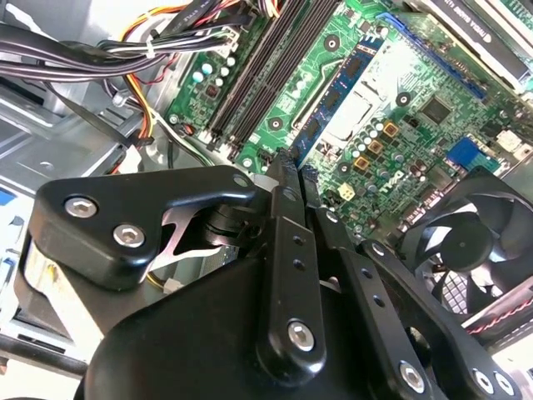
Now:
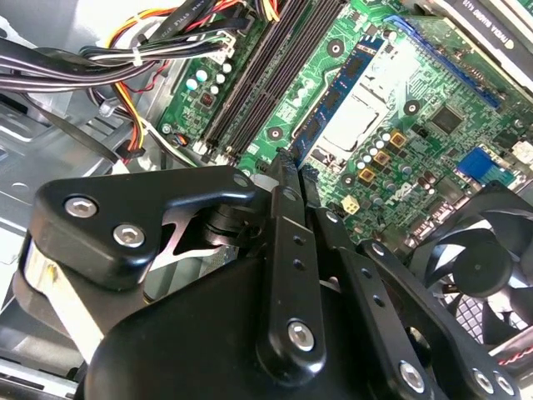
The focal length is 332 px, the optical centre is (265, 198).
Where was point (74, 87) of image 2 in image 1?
[92, 77]
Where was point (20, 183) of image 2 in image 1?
[47, 163]
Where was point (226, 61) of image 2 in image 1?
[230, 55]
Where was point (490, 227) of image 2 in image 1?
[475, 209]
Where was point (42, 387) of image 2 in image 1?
[63, 351]
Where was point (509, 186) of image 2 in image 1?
[494, 172]
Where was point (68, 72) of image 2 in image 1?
[88, 63]
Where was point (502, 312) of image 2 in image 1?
[485, 286]
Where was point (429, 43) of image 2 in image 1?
[418, 38]
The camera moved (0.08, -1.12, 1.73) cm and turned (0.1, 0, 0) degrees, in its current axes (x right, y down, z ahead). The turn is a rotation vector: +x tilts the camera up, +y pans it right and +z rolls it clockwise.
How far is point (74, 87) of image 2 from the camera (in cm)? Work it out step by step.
In image 1: (92, 77)
Lens distortion: small
Corrected for the turn = (92, 77) rotated by (-0.1, 0, 0) degrees = (92, 78)
Parallax in x = 92 - 74 = 18 px
Pixels from centre = 92 - 265 = -173 px
Depth = (focal length * move right - pixels from centre * move ahead) / parallax = (332 * 0.08 - (-173) * 1.73) / 18 = (26.56 - (-299.29)) / 18 = 325.85 / 18 = 18.1 cm
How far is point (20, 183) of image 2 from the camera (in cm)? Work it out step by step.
In image 1: (47, 163)
Lens distortion: small
Corrected for the turn = (47, 163) rotated by (-0.1, 0, 0) degrees = (47, 164)
Parallax in x = 47 - 20 = 27 px
Pixels from centre = 47 - 265 = -218 px
Depth = (focal length * move right - pixels from centre * move ahead) / parallax = (332 * 0.08 - (-218) * 1.73) / 27 = (26.56 - (-377.14)) / 27 = 403.7 / 27 = 15.0 cm
